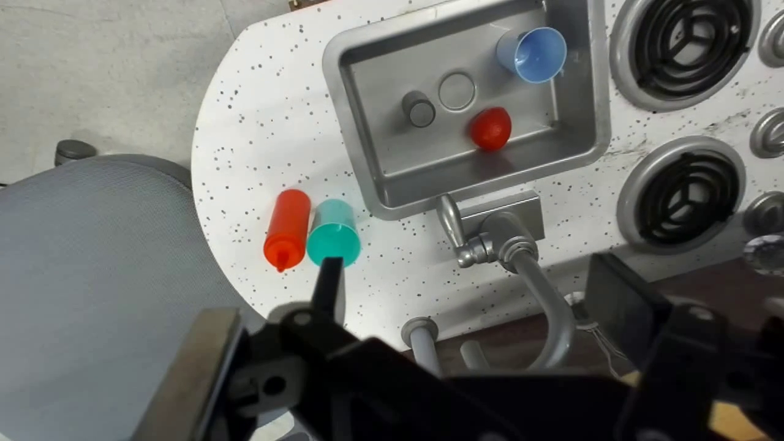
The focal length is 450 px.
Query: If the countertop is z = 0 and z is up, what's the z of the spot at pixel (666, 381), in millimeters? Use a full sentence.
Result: The spot at pixel (666, 381) is 359 mm above the countertop.
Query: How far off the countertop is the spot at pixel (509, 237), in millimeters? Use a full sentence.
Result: Measured up from the countertop, the spot at pixel (509, 237) is at 59 mm.
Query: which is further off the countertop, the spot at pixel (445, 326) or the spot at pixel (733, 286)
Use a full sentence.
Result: Of the spot at pixel (445, 326) and the spot at pixel (733, 286), the spot at pixel (733, 286) is higher.
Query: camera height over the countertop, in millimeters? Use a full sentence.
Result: The lens's height over the countertop is 413 mm.
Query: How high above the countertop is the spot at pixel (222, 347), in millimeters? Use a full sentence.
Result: Relative to the countertop, the height of the spot at pixel (222, 347) is 336 mm.
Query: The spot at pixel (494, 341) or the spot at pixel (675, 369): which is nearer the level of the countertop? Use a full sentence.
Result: The one that's lower is the spot at pixel (494, 341).
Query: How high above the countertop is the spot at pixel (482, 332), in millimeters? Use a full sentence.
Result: The spot at pixel (482, 332) is 0 mm above the countertop.
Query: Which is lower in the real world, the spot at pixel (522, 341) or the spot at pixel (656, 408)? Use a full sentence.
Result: Of the spot at pixel (522, 341) and the spot at pixel (656, 408), the spot at pixel (522, 341) is lower.
